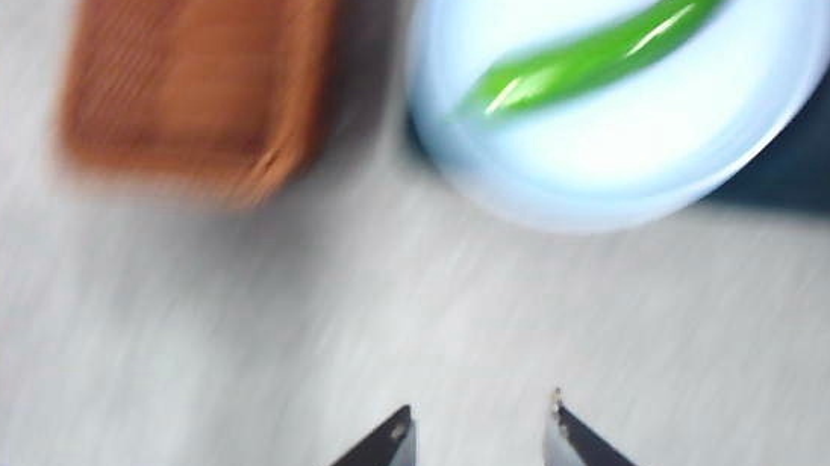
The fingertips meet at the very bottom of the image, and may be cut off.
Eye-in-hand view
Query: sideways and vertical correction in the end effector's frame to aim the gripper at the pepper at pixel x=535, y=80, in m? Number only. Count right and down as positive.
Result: (0.028, -0.045)
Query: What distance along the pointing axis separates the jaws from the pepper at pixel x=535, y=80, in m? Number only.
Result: 0.276
